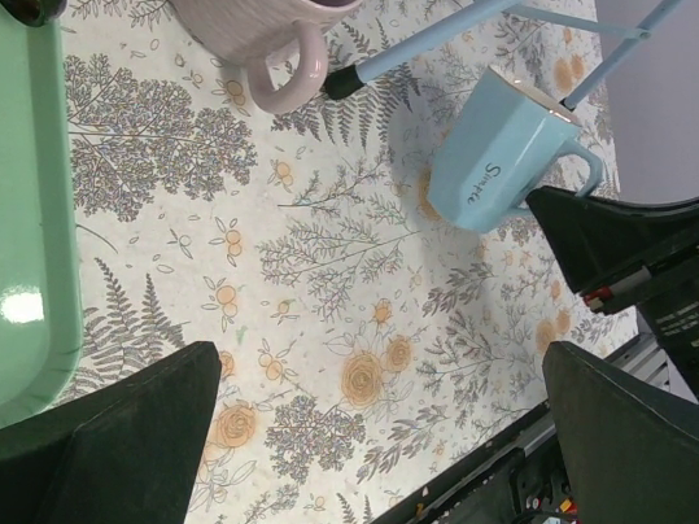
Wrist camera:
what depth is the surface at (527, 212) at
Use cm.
41.5
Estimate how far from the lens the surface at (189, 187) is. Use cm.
34.4
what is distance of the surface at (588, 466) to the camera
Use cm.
11.3
